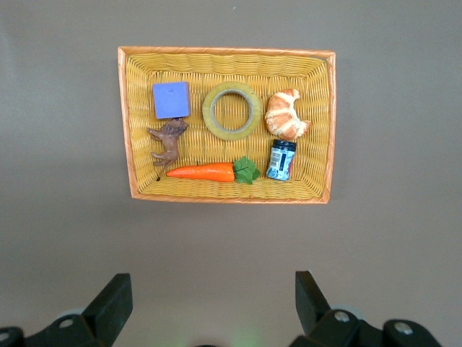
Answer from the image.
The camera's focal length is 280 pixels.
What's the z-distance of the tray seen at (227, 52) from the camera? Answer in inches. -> 19.3 inches
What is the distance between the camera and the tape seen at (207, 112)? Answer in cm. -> 55.1 centimetres
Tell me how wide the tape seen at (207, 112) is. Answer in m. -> 0.116 metres
